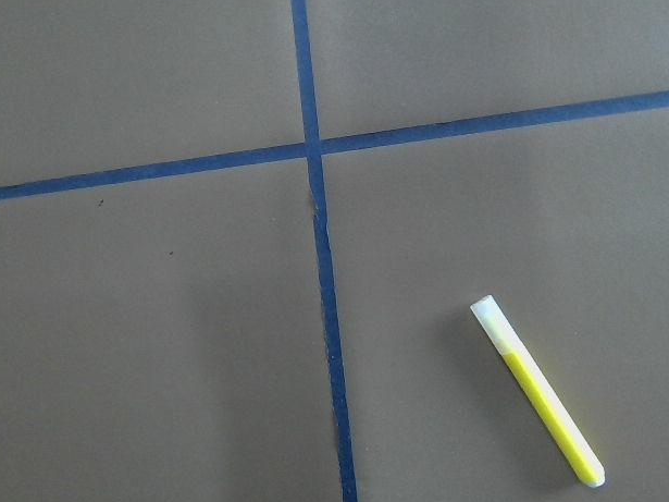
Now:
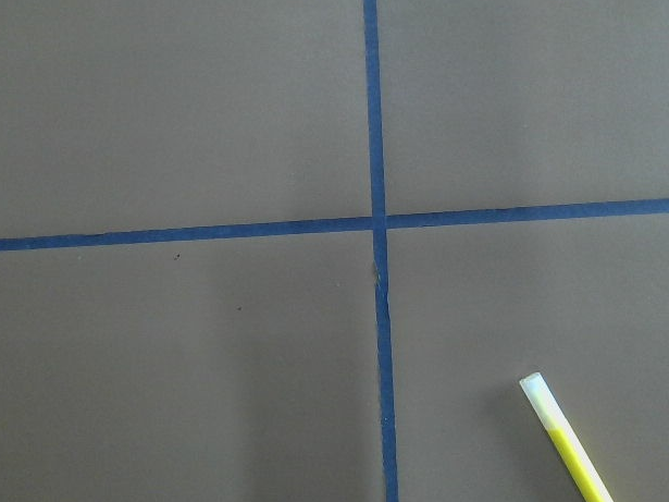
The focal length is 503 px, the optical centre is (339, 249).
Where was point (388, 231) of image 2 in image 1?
[324, 157]
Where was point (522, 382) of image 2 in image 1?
[474, 307]
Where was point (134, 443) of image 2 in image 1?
[73, 403]
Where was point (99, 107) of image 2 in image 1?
[5, 47]
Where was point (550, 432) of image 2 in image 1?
[505, 357]
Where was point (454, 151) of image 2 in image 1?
[388, 64]
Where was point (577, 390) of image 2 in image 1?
[532, 311]
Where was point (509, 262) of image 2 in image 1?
[454, 180]
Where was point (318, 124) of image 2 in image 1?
[240, 46]
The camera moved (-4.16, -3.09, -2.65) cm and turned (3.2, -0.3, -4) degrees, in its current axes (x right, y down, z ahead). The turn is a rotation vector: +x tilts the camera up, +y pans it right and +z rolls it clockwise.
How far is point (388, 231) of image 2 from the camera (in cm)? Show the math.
Match in image 1: (324, 157)
Lens distortion: small
Without the rotation = (324, 157) rotated by (-3.2, 0.3, 4) degrees = (332, 185)
Parallax in x = 332 - 388 = -56 px
Pixels from centre = 332 - 339 = -7 px
Depth = (focal length × move right - pixels from centre × move ahead) / parallax = (503 × (-4.16) - (-7) × (-2.65)) / (-56) = (-2092.48 - 18.55) / (-56) = -2111.03 / (-56) = 37.7 cm
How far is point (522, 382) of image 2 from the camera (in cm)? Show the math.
Match in image 1: (474, 307)
Lens distortion: small
Without the rotation = (474, 307) rotated by (-3.2, 0.3, 4) degrees = (473, 345)
Parallax in x = 473 - 522 = -49 px
Pixels from centre = 473 - 339 = 134 px
Depth = (focal length × move right - pixels from centre × move ahead) / parallax = (503 × (-4.16) - 134 × (-2.65)) / (-49) = (-2092.48 - (-355.1)) / (-49) = -1737.38 / (-49) = 35.5 cm
